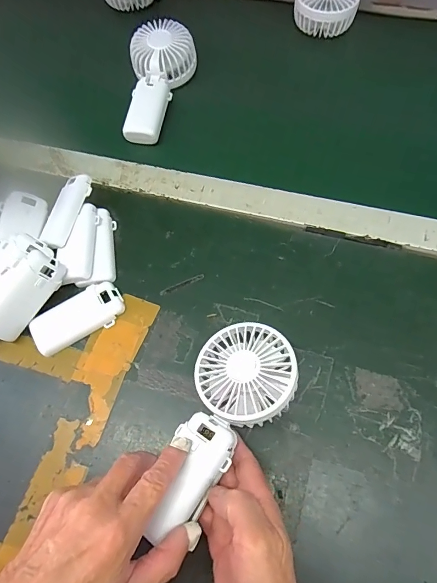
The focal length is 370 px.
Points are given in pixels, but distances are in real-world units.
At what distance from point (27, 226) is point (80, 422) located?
0.712 ft

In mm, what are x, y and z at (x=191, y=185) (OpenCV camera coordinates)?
(-32, -127, 448)

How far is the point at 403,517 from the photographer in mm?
317

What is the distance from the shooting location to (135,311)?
397 mm

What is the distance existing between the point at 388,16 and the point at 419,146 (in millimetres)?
200

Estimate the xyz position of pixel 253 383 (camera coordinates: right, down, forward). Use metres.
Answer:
(0.029, 0.077, 0.313)

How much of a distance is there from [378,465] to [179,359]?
0.674ft

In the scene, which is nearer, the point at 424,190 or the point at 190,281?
the point at 190,281

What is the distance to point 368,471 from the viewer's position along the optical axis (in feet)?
1.08

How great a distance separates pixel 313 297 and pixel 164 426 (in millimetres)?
199

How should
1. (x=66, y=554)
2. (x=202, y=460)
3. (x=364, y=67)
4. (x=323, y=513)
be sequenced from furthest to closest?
(x=364, y=67) > (x=323, y=513) > (x=202, y=460) > (x=66, y=554)

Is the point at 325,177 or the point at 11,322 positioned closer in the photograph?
the point at 11,322

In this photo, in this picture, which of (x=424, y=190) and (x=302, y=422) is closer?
(x=302, y=422)

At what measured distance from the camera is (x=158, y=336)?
38.7 cm

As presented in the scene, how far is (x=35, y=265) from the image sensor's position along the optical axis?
1.174 feet

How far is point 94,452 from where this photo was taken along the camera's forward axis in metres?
0.34

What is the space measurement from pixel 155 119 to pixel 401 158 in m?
0.42

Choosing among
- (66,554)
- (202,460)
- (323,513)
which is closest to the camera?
(66,554)

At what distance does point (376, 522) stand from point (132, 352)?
0.27m

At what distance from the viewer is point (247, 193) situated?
1.441ft

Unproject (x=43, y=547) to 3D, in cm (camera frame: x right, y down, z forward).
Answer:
(-10.4, 15.1, 22.1)

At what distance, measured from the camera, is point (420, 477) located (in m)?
0.33

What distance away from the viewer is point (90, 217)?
0.42 m
